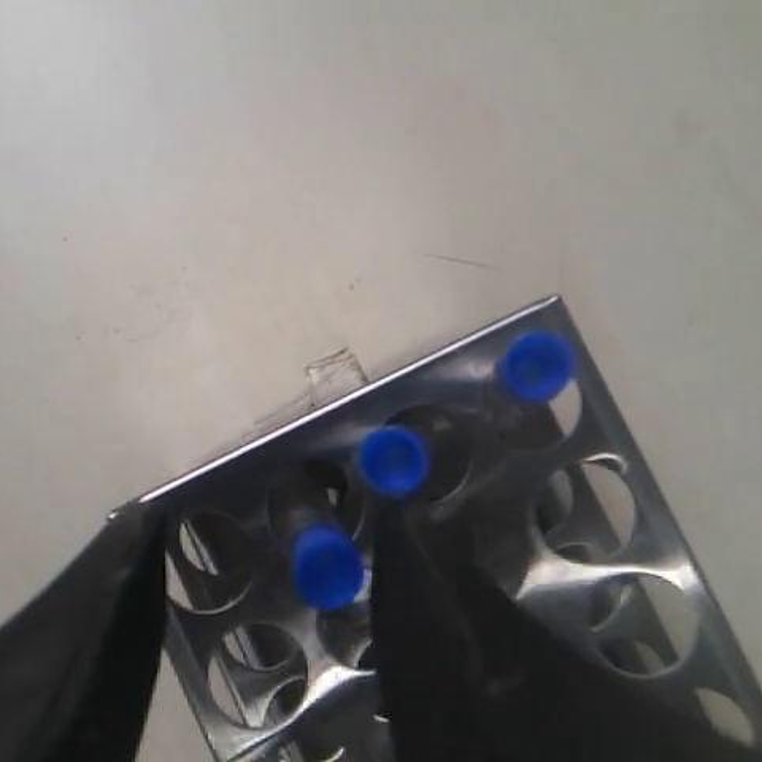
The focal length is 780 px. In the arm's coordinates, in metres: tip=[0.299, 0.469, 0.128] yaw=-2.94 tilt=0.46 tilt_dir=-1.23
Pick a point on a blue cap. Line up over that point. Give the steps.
Blue cap: at (537, 364)
Where the gripper would land: (283, 521)
Offset right in the image ≈ 0.045 m
Offset up in the image ≈ 0.032 m
Image right, in the arm's axes = (cos(yaw), sin(yaw)) = (cos(-2.94), sin(-2.94)) = (-0.980, -0.200)
Image up, in the arm's axes = (-sin(yaw), cos(yaw)) = (0.200, -0.980)
Move = offset right * image right + offset up * image up = 0.045 * (-0.980, -0.200) + 0.032 * (0.200, -0.980) = (-0.038, -0.040) m
Goal = tip + move = (0.299, 0.469) + (-0.038, -0.040) = (0.261, 0.429) m
Distance to move = sqrt((-0.038)^2 + (-0.040)^2) = 0.055 m
Lined up before the move (within 0.02 m)? 0.055 >= 0.02, so no
